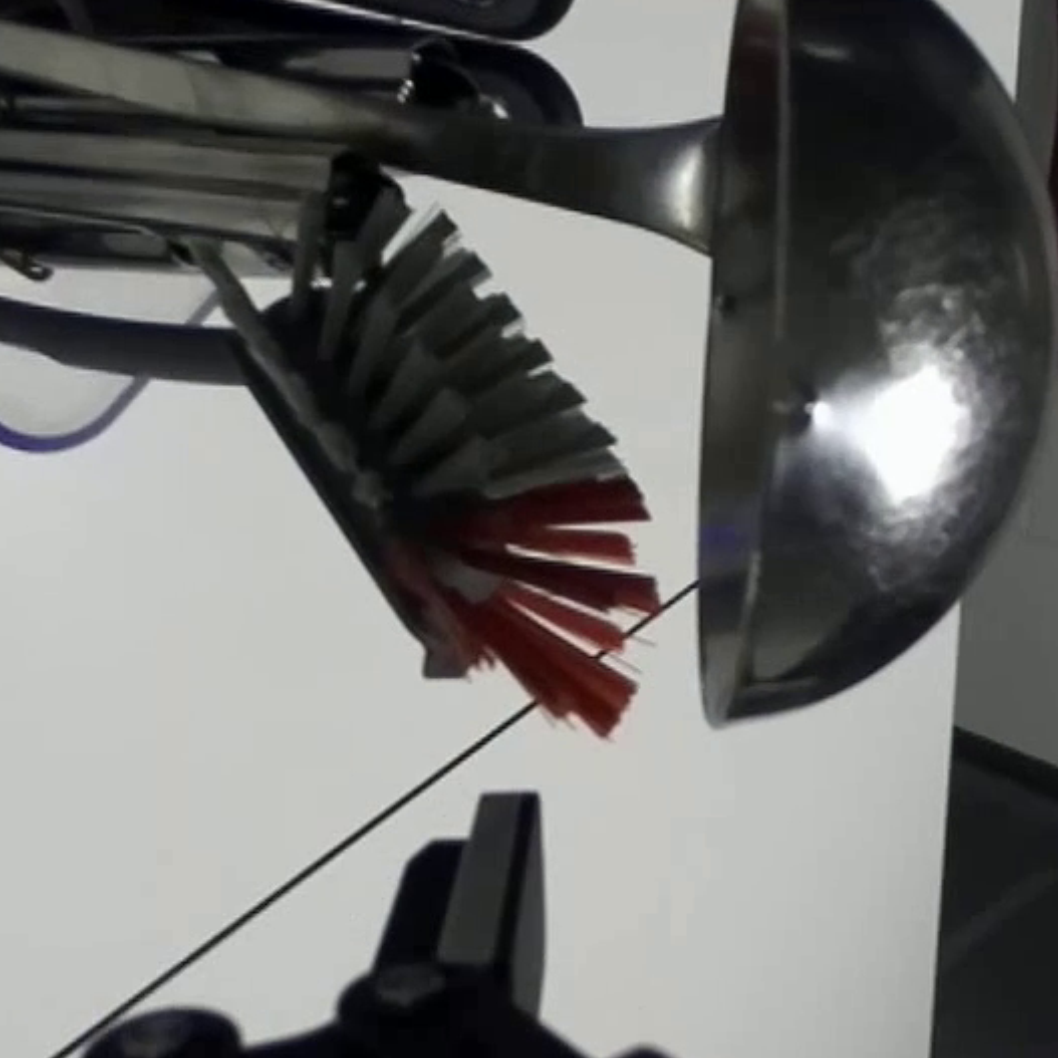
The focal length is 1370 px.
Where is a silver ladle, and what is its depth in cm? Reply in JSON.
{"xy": [854, 193], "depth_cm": 12.5}
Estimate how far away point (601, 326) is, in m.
0.552
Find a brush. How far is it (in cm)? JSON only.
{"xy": [452, 448], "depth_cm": 19.3}
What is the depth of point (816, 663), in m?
0.149
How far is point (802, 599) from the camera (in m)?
0.139
